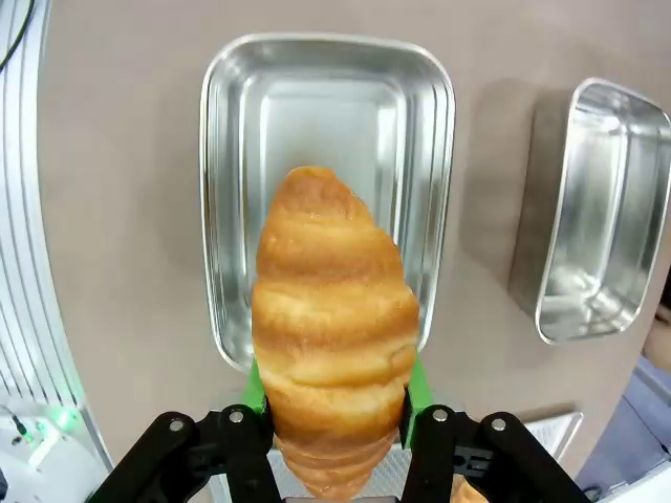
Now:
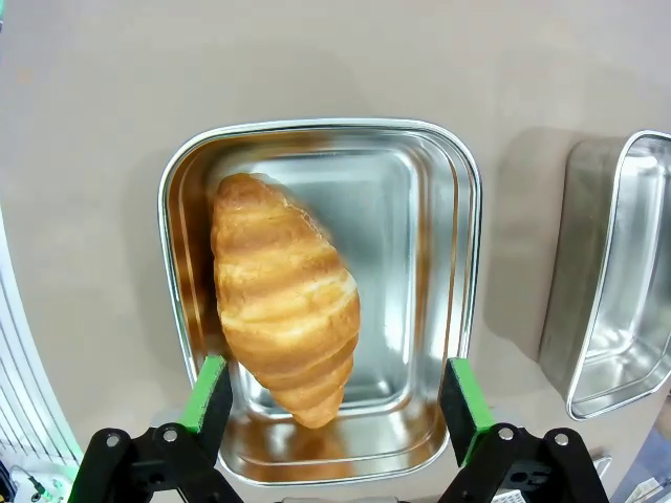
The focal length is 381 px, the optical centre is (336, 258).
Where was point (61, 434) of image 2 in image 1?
[49, 372]
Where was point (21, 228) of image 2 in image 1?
[56, 136]
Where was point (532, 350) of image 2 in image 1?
[503, 276]
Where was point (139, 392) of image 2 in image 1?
[144, 293]
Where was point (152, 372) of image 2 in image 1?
[159, 272]
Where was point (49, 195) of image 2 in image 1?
[89, 106]
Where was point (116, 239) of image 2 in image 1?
[146, 145]
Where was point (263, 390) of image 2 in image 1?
hidden
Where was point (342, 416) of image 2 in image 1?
hidden
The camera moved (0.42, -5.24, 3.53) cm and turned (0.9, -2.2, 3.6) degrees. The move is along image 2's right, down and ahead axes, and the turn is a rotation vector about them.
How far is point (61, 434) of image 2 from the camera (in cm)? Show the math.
Match in image 1: (49, 372)
Lens distortion: too large to triangulate
Depth by eye ≈ 39.3 cm
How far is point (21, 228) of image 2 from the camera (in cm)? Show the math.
Match in image 1: (56, 136)
Lens distortion: too large to triangulate
Depth by eye ≈ 18.3 cm
